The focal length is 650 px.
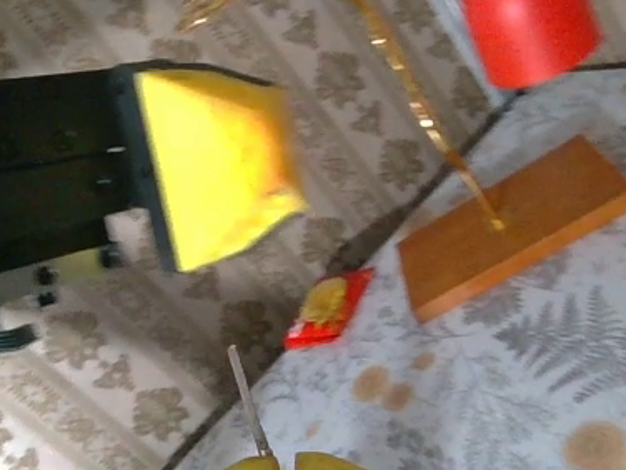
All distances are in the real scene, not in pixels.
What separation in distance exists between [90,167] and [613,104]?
0.616m

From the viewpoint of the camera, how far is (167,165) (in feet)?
0.587

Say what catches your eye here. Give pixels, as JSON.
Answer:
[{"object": "key", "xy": [245, 397]}]

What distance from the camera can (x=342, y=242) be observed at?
0.818 metres

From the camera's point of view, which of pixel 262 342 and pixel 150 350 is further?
pixel 262 342

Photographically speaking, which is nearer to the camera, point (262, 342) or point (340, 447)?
point (340, 447)

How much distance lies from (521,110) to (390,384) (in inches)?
15.17

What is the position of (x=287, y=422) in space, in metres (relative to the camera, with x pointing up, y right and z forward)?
(-0.180, -0.025, 0.624)

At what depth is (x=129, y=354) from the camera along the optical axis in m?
0.721

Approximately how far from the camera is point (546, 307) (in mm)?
528

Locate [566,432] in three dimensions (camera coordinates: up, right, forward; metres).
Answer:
(-0.131, 0.167, 0.435)

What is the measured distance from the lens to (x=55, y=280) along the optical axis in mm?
191

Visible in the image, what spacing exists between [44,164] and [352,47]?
64.4 centimetres

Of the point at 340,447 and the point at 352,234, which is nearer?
the point at 340,447

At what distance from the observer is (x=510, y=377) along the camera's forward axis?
498 mm

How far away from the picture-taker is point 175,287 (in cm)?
73.2

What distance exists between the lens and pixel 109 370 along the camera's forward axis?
713 mm
